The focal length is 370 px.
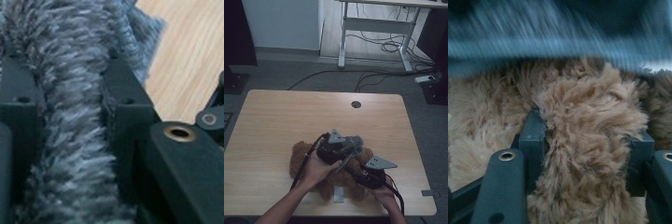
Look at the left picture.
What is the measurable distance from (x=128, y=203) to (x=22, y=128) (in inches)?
1.13

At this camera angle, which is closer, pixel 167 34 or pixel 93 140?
pixel 93 140

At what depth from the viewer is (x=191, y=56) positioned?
12.32 inches

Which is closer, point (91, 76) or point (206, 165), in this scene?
point (206, 165)

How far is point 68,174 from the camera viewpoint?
83 mm

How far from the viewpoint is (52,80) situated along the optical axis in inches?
3.69

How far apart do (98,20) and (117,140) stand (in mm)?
35

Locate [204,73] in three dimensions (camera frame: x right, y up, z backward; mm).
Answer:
(70, 31, -305)

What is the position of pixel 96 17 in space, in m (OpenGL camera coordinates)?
(-0.004, 0.026, -0.102)

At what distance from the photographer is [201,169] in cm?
7.1

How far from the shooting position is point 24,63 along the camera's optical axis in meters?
0.10

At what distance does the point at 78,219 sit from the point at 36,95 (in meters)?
0.03

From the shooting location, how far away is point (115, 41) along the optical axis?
0.11 metres

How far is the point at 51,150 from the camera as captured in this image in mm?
86

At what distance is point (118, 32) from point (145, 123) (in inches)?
1.39

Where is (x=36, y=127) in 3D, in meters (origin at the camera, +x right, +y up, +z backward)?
(-0.018, -0.004, -0.086)

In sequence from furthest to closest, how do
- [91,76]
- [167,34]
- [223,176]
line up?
[167,34] > [91,76] > [223,176]

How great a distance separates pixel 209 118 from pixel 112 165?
0.09 metres

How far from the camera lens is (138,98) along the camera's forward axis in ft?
0.29

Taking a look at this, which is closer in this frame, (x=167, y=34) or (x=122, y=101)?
(x=122, y=101)

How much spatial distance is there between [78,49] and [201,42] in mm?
245

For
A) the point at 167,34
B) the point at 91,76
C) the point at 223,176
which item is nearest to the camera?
the point at 223,176

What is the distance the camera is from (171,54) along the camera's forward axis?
30.8cm
